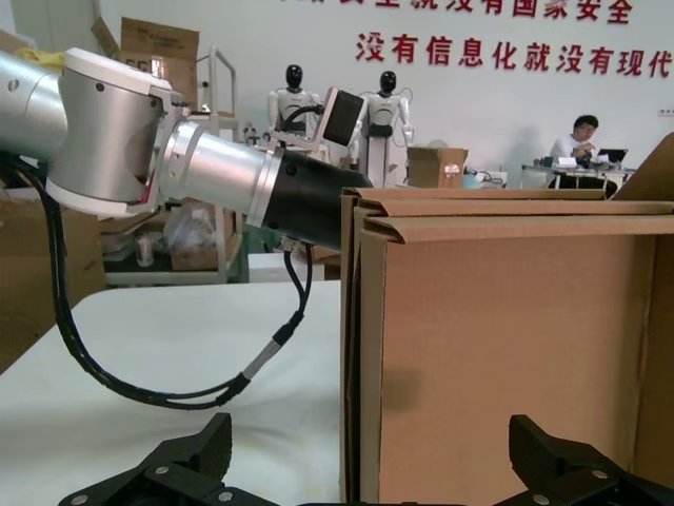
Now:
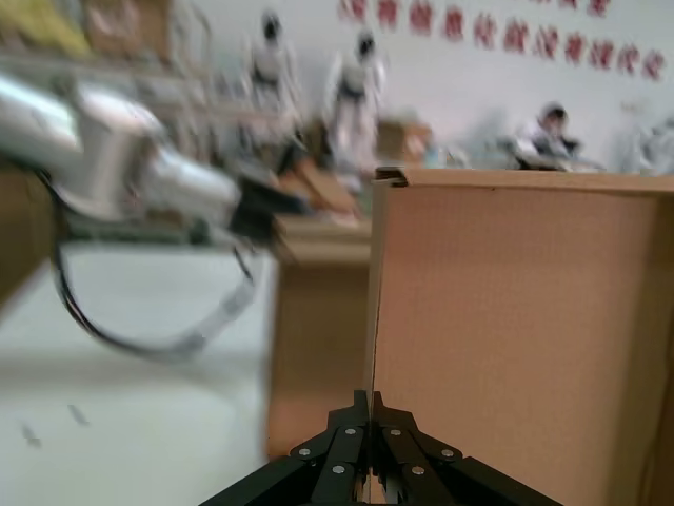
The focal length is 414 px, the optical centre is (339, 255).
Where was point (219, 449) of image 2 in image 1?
out of view
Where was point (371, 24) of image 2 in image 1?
[389, 61]
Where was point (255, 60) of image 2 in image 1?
[281, 112]
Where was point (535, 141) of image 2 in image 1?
[574, 154]
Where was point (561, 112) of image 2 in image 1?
[595, 124]
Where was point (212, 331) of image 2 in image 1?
[258, 369]
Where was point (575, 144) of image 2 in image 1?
[621, 152]
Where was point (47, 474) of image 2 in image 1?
out of view
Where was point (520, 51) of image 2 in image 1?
[544, 70]
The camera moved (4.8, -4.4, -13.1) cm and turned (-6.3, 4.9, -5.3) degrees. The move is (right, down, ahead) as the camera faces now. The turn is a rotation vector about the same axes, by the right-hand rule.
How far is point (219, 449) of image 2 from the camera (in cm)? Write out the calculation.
Same point in image 1: out of view, so can't triangulate
Depth by eye: about 44.4 cm
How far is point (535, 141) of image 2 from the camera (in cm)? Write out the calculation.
Same point in image 1: (574, 154)
Lens distortion: small
With the camera's turn undone = (574, 154) rotated by (6.3, -4.9, 5.3) degrees = (546, 131)
Parallax in x = 546 - 535 = 11 px
Pixels from centre = 546 - 339 = 207 px
Depth = (focal length * move right - pixels from centre * move ahead) / parallax = (414 * 4.8 - 207 * (-13.1)) / 11 = (1987.2 - (-2711.7)) / 11 = 4698.9 / 11 = 427.2 cm
